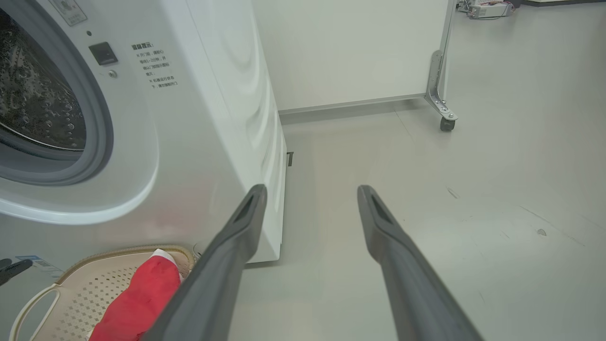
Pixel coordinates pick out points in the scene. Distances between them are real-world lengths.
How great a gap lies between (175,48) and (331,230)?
1.497ft

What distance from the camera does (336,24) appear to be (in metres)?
0.714

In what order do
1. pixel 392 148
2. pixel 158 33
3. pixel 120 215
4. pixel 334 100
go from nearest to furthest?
pixel 158 33 < pixel 120 215 < pixel 392 148 < pixel 334 100

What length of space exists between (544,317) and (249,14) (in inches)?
31.82

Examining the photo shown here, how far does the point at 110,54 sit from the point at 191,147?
120 millimetres

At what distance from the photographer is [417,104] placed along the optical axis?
0.946 meters

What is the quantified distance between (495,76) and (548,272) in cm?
101.3

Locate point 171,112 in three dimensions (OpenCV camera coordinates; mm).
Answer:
(-144, -84, 256)

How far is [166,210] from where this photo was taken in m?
0.364

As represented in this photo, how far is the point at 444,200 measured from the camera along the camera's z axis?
22.29 inches

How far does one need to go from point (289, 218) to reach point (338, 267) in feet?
0.618

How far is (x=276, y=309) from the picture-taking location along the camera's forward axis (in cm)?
44.2

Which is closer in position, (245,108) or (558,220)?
(245,108)

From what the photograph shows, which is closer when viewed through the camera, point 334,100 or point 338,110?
point 334,100

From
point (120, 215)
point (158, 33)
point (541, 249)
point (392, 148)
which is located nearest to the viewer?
point (158, 33)

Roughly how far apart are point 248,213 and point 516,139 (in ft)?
3.044

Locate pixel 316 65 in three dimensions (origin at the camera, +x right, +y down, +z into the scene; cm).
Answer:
(5.2, -41.9, 79.2)

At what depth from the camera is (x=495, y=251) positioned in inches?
17.77

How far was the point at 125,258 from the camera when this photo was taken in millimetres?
432

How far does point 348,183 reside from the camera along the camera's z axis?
670 millimetres

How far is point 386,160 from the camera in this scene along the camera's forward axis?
2.359 ft

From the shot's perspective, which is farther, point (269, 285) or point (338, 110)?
point (338, 110)

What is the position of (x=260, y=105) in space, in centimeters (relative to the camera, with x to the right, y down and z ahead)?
(-8.9, -18.0, 50.9)
